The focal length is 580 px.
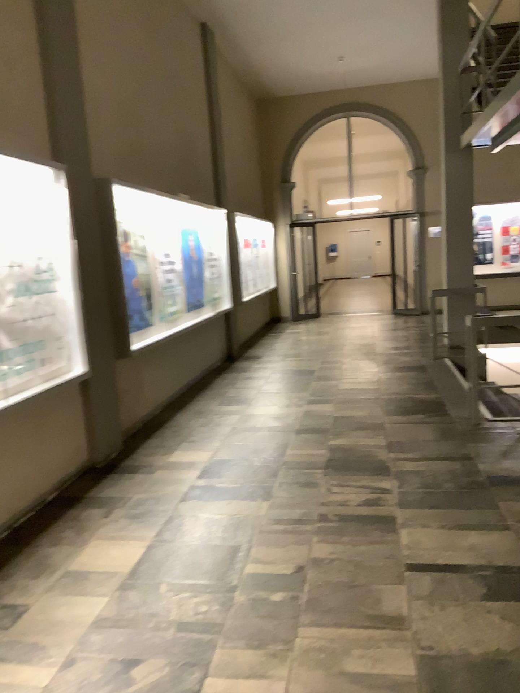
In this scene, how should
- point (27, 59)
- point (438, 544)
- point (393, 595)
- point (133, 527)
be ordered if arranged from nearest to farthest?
point (393, 595) → point (438, 544) → point (133, 527) → point (27, 59)

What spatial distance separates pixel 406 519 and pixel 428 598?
733mm

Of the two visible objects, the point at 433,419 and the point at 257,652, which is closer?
the point at 257,652

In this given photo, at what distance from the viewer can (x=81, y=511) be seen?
145 inches

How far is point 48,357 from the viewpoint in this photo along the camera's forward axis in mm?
3891

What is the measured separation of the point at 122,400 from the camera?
470 centimetres

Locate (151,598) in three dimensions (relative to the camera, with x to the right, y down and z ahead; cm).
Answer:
(-49, 118, 264)

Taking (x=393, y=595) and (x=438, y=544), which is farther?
(x=438, y=544)

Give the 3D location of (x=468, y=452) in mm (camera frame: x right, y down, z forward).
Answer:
(1484, 802, 4098)

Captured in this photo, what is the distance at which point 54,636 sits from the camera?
242cm

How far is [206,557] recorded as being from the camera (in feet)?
9.75

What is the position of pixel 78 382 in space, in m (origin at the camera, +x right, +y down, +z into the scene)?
(-1.32, 0.31, 4.25)

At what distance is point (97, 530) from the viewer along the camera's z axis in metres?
3.38

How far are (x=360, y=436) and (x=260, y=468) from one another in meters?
0.97

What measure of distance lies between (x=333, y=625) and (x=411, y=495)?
1.33 m

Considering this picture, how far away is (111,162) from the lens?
4.66 meters

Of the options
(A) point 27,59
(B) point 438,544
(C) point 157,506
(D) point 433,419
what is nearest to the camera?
(B) point 438,544

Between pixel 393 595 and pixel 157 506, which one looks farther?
pixel 157 506

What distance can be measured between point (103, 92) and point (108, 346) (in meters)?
2.01

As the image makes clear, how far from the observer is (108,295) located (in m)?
4.53

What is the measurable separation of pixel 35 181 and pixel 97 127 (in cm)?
105

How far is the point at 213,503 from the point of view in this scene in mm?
3627

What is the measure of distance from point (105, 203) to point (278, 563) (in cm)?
303
